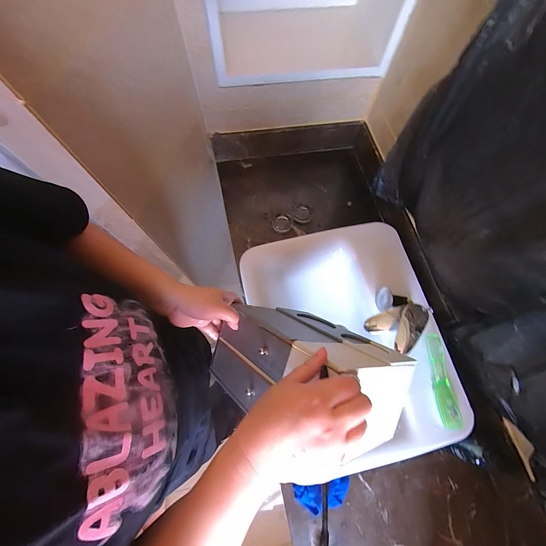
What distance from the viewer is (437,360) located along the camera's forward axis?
0.571m

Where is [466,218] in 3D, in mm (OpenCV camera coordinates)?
(376, -107, 503)

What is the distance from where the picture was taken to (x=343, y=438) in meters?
0.230

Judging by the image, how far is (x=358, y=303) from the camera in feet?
2.388

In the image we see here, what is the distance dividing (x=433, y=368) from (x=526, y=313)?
22.3 centimetres

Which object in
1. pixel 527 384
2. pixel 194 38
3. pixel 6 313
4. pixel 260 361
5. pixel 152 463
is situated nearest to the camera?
pixel 6 313

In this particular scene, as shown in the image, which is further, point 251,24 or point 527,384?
point 251,24

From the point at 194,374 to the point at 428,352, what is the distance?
1.649 feet

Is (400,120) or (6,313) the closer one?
(6,313)

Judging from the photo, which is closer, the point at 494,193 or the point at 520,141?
the point at 520,141

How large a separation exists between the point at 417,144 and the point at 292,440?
633 mm

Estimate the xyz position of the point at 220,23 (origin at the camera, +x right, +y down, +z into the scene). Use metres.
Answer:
(-0.148, -0.698, 0.723)

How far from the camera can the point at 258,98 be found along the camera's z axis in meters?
0.698

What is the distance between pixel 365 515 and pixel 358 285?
537 millimetres

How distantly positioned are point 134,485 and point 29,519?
0.068 metres

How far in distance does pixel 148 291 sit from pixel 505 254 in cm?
56.8

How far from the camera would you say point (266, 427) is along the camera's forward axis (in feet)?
0.784

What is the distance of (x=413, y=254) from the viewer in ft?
2.391

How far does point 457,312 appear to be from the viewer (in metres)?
0.582

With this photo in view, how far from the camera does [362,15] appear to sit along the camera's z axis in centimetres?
78.6

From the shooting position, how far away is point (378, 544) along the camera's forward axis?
57.4cm

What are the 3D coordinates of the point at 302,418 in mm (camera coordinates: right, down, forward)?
(26, 132, 234)

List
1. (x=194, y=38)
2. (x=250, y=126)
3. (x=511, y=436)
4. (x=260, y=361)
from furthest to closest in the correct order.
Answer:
(x=250, y=126) > (x=194, y=38) > (x=511, y=436) > (x=260, y=361)
